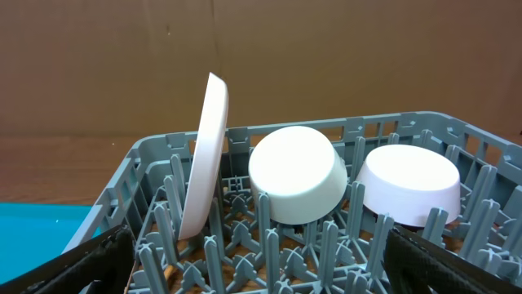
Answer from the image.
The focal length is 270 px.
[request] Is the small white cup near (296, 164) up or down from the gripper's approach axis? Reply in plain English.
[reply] To aim directly at the small white cup near (296, 164), the end effector must shift, in its own frame, down.
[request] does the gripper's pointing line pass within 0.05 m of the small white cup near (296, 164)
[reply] no
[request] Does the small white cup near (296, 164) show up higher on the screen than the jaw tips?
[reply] Yes.
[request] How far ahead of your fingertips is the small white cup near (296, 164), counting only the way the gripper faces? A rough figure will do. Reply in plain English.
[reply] For the fingertips to be even with the small white cup near (296, 164), the arm must advance 0.18 m.
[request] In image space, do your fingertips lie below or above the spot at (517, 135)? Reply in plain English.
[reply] In the image, the fingertips are below the spot at (517, 135).
